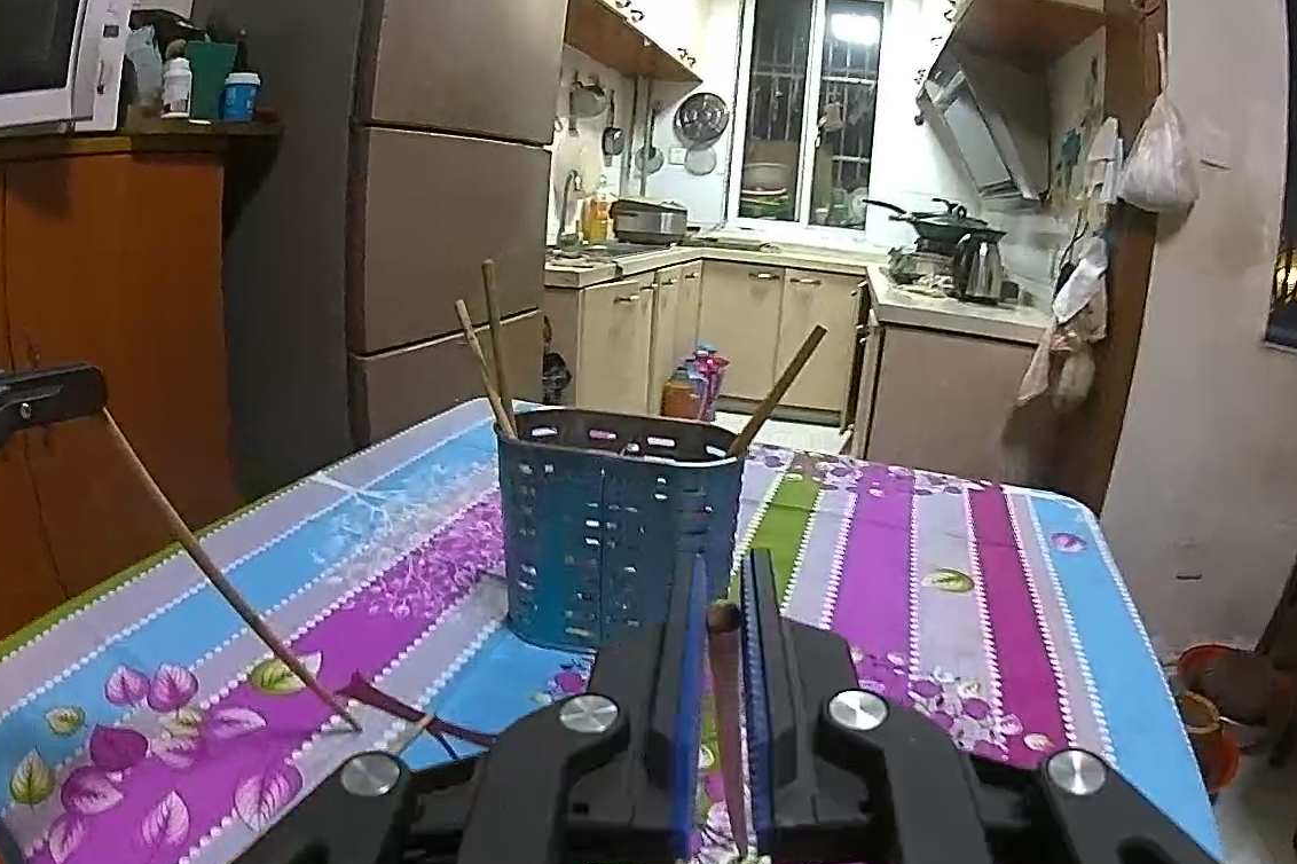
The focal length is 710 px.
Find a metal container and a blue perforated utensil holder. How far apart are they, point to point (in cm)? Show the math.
Metal container: at (646, 221), depth ~ 315.6 cm
Blue perforated utensil holder: at (607, 496), depth ~ 40.1 cm
Offset in the image plane ~ 95.6 cm
Depth offset = 315.6 - 40.1 = 275.5 cm
Distance = sqrt(offset in the image plane**2 + depth offset**2) = sqrt(95.6**2 + 275.5**2) = 291.6 cm
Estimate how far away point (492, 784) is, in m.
0.065
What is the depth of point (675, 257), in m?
2.873
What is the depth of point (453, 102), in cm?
105.6
